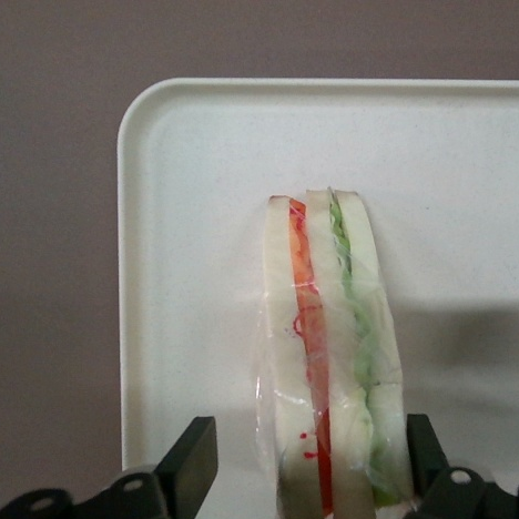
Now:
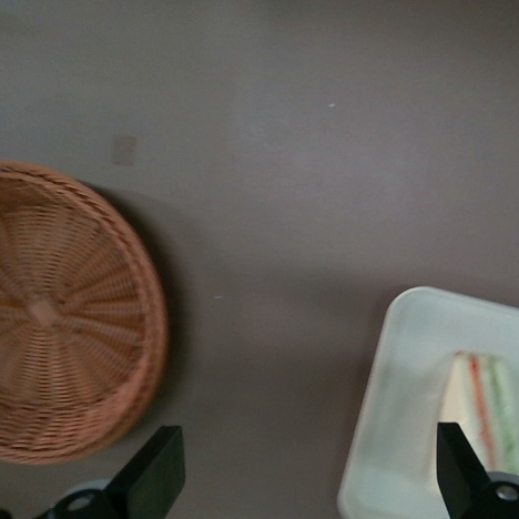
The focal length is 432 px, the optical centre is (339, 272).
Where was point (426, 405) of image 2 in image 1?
[245, 315]
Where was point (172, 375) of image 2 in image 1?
out of view
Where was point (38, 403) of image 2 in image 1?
out of view
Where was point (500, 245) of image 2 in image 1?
out of view
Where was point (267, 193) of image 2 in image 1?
out of view
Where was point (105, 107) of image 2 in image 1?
out of view
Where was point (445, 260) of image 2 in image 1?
[212, 31]
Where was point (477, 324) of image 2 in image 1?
[297, 136]
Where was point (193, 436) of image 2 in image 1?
out of view
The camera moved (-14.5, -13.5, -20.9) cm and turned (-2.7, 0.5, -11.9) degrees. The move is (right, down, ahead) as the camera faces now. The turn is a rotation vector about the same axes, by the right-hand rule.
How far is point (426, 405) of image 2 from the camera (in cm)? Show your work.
In image 1: (245, 315)
Lens distortion: small
Without the rotation = (245, 315) rotated by (2.7, -0.5, 11.9) degrees = (237, 274)
Disparity in x = 237 - 426 = -189 px
Pixels from centre = 237 - 339 = -102 px
Depth = (focal length * move right - pixels from centre * move ahead) / disparity = (432 * (-14.5) - (-102) * (-20.9)) / (-189) = (-6264 - 2131.8) / (-189) = -8395.8 / (-189) = 44.4 cm
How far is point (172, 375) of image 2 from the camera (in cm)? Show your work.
In image 1: out of view, so can't triangulate
Depth by eye ~ 46.1 cm
